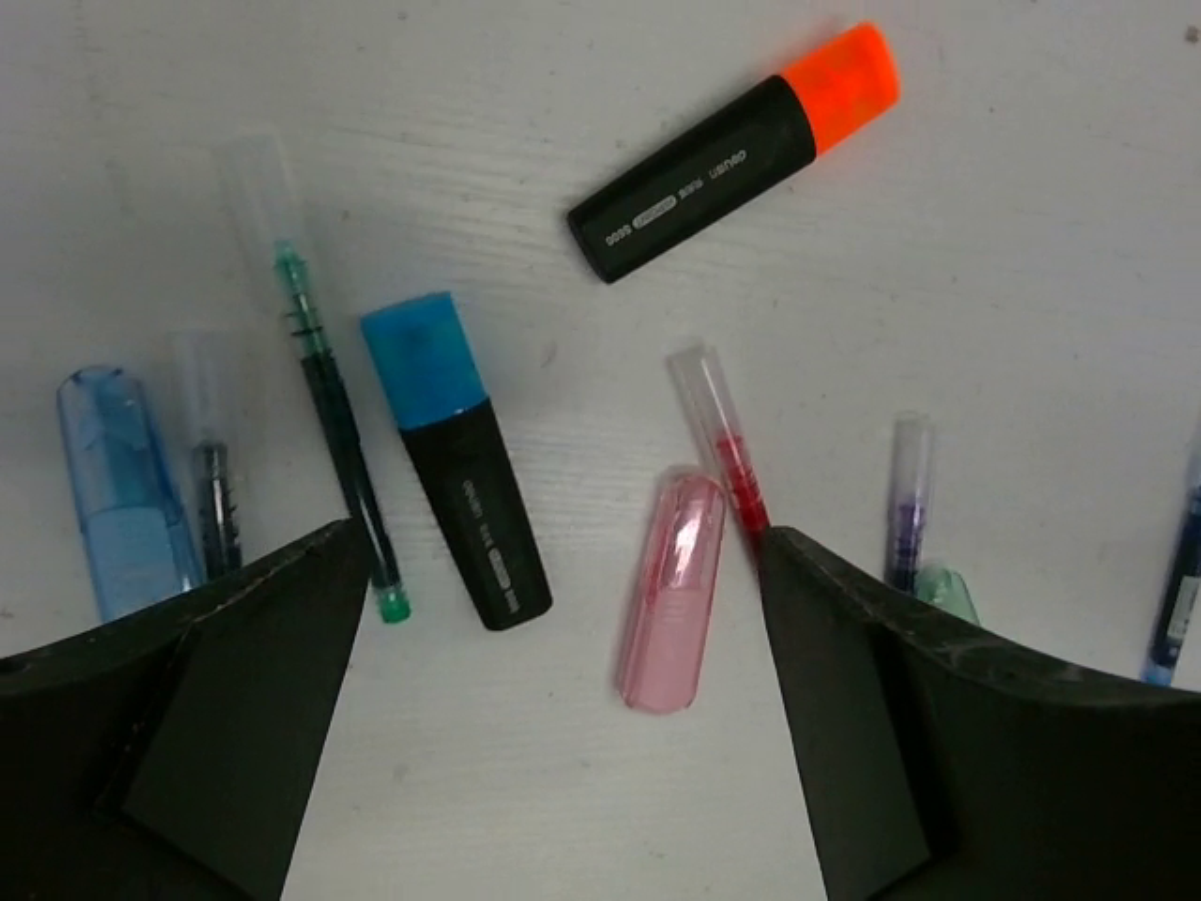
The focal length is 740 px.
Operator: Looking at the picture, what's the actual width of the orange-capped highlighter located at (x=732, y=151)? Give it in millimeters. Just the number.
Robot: 27
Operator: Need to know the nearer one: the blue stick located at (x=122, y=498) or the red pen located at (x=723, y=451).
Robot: blue stick
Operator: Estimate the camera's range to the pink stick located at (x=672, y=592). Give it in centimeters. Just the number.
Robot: 24.5
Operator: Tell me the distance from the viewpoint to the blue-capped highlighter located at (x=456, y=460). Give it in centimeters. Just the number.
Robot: 21.0
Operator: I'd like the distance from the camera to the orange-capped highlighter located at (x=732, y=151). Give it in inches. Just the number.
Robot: 8.2
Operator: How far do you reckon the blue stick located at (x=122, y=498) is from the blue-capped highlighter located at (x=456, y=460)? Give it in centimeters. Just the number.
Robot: 8.8
